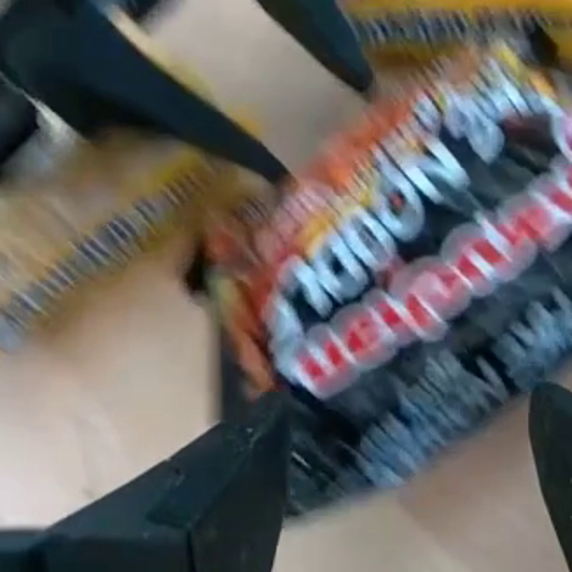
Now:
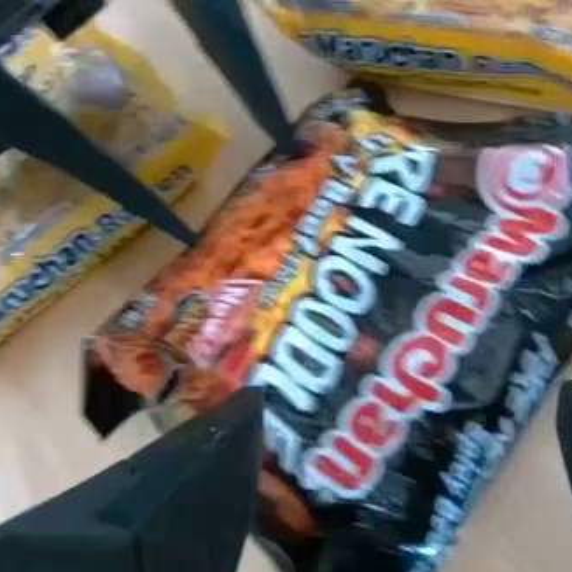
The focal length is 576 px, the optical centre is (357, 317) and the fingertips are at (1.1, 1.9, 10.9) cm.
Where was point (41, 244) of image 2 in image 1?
[85, 225]
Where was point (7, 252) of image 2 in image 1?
[53, 233]
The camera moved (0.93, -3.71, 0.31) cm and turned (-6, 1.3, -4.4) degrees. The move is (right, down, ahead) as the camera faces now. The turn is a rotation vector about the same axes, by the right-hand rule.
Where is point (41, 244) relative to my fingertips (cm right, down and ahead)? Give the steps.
In image 1: (85, 225)
Lens distortion: small
Without the rotation = (85, 225) rotated by (6, -1.3, 4.4) degrees = (72, 138)
Shift in y = 138 - 244 = -106 px
Pixels from centre = 138 - 317 = -179 px
Depth = (focal length * move down - pixels from centre * move ahead) / shift = (576 * (-3.71) - (-179) * 0.31) / (-106) = (-2136.96 - (-55.49)) / (-106) = -2081.47 / (-106) = 19.6 cm
Right of the camera = (x - centre x) * depth / focal length = (41 - 357) * 19.6 / 576 = -10.8 cm
Down from the camera = (y - centre y) * depth / focal length = (244 - 317) * 19.6 / 576 = -2.5 cm
Offset = (right, down, depth) - fingertips = (-10.8, -2.5, 19.6) - (1.1, 1.9, 10.9) = (-11.9, -4.4, 8.7) cm
Between the fingers? no
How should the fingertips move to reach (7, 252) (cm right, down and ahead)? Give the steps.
In image 1: (53, 233)
Lens distortion: small
Without the rotation = (53, 233) rotated by (6, -1.3, 4.4) degrees = (39, 144)
Shift in y = 144 - 252 = -108 px
Pixels from centre = 144 - 317 = -173 px
Depth = (focal length * move down - pixels from centre * move ahead) / shift = (576 * (-3.71) - (-173) * 0.31) / (-108) = (-2136.96 - (-53.63)) / (-108) = -2083.33 / (-108) = 19.3 cm
Right of the camera = (x - centre x) * depth / focal length = (7 - 357) * 19.3 / 576 = -11.7 cm
Down from the camera = (y - centre y) * depth / focal length = (252 - 317) * 19.3 / 576 = -2.2 cm
Offset = (right, down, depth) - fingertips = (-11.7, -2.2, 19.3) - (1.1, 1.9, 10.9) = (-12.8, -4.1, 8.4) cm
Between the fingers? no
